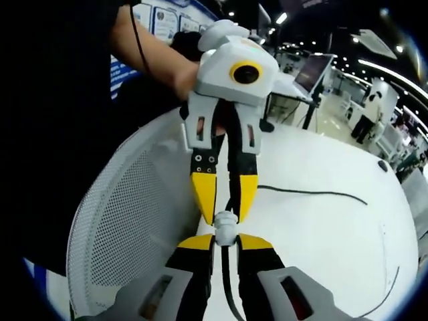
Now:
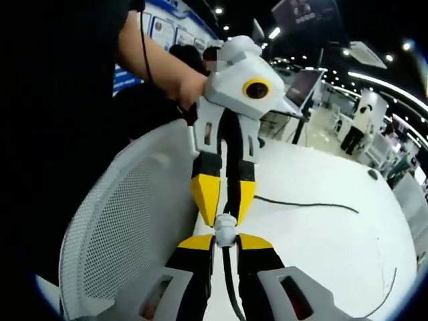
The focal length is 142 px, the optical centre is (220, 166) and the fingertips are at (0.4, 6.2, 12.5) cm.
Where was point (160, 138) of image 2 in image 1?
[166, 124]
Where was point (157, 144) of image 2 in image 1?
[162, 132]
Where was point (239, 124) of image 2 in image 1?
[236, 113]
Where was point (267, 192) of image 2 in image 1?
[274, 180]
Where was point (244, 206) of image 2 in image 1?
[246, 202]
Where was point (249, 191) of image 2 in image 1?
[251, 185]
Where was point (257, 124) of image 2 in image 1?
[258, 110]
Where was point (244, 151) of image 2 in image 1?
[243, 142]
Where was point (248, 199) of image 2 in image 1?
[250, 193]
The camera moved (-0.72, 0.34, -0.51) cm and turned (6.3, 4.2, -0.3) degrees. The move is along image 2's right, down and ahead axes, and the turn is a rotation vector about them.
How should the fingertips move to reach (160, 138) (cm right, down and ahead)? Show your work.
Match in image 1: (166, 124)
Lens distortion: small
With the camera's turn undone = (166, 124) rotated by (-6.3, -4.2, 0.3) degrees = (156, 139)
Disparity in x = 156 - 160 = -4 px, too small to triangulate
Depth by eye ~ 26.0 cm
Right of the camera ~ -11.8 cm
Down from the camera ~ -5.6 cm
Offset = (right, down, depth) - fingertips = (-11.8, -5.6, 26.0) - (0.4, 6.2, 12.5) = (-12.2, -11.8, 13.5) cm
Between the fingers? no
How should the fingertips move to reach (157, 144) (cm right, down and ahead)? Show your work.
Match in image 1: (162, 132)
Lens distortion: small
With the camera's turn undone = (162, 132) rotated by (-6.3, -4.2, 0.3) degrees = (151, 147)
Disparity in x = 151 - 157 = -6 px, too small to triangulate
Depth by eye ~ 25.3 cm
Right of the camera ~ -12.1 cm
Down from the camera ~ -4.1 cm
Offset = (right, down, depth) - fingertips = (-12.1, -4.1, 25.3) - (0.4, 6.2, 12.5) = (-12.5, -10.3, 12.8) cm
Between the fingers? no
